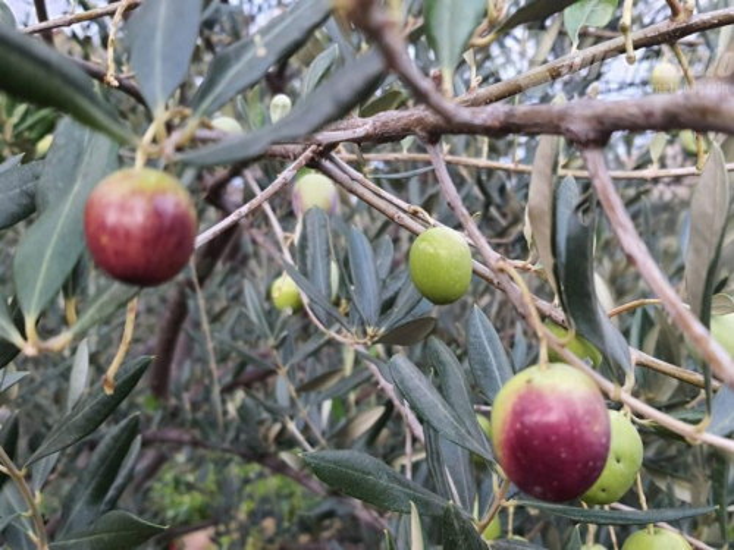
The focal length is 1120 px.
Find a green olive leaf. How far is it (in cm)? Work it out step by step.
Pixel: (300, 115)
Opposite edges: (188, 163), (383, 69)
Size in the image = √((383 - 188)² + (163 - 69)²) = 216 px
Real size ≈ 3.9 cm
Distance from the camera = focal length · real size / size in the image = 1120 · 3.9 / 216 = 20.2 cm
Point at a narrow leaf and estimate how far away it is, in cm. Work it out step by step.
Pixel: (583, 279)
Opposite edges: (561, 182), (611, 377)
Size in the image = √((611 - 561)² + (377 - 182)²) = 201 px
Real size ≈ 4.4 cm
Distance from the camera = focal length · real size / size in the image = 1120 · 4.4 / 201 = 24.5 cm
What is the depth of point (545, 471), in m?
0.22
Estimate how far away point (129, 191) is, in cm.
20.8
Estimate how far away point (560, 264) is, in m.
0.24
